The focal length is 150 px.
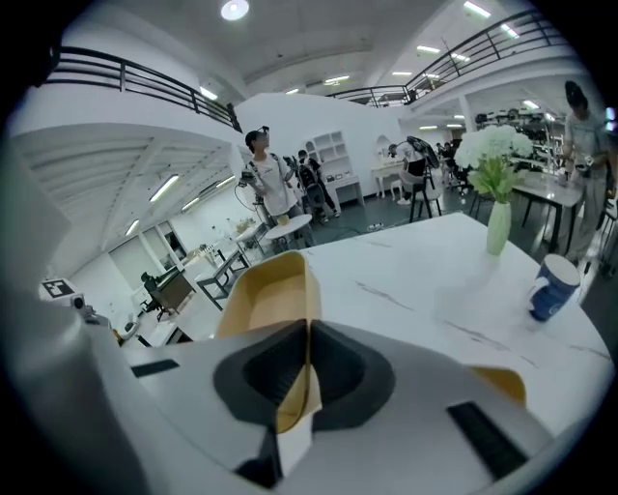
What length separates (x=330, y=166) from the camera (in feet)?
10.682

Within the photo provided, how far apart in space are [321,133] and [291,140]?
0.734 metres

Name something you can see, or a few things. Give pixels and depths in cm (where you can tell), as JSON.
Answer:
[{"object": "blue mug", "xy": [550, 287]}, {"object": "container", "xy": [263, 291], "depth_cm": 18.2}]

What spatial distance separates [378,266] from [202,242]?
257.81 inches

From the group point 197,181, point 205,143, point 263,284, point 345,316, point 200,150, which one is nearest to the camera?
point 263,284

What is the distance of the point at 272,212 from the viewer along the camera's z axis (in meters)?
1.568

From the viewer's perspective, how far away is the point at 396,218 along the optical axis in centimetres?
219.7

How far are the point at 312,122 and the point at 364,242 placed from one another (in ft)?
12.439

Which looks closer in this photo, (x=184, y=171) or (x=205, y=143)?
(x=205, y=143)

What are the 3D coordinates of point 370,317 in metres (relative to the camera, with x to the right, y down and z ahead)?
(0.112, 0.131, 0.249)

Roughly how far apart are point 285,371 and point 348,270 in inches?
13.30

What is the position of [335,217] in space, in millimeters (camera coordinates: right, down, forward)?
(558, -708, 3233)

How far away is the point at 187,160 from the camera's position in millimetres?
2404

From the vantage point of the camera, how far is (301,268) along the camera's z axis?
16.5 cm

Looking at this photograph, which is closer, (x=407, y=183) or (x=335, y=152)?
(x=407, y=183)

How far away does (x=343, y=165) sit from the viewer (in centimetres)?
323.9

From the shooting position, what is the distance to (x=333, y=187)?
3.272m

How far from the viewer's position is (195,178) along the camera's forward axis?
132.67 inches
